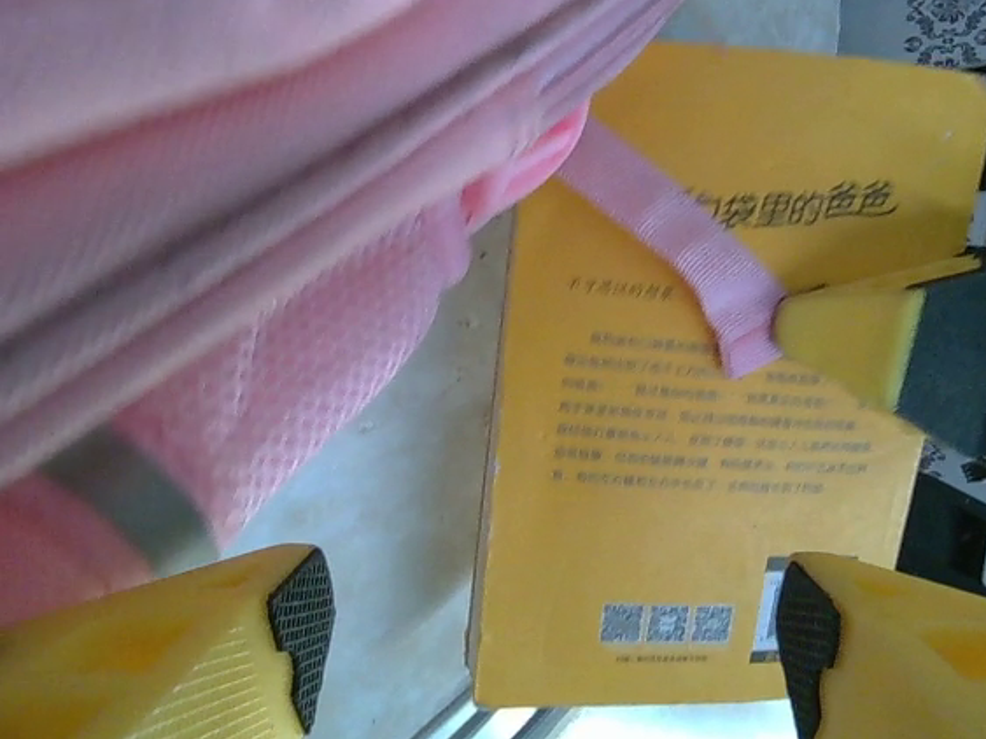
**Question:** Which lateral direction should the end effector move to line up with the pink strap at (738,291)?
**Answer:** Right

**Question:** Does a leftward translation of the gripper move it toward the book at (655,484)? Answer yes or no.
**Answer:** No

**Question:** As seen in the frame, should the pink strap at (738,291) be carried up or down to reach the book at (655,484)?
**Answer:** Down

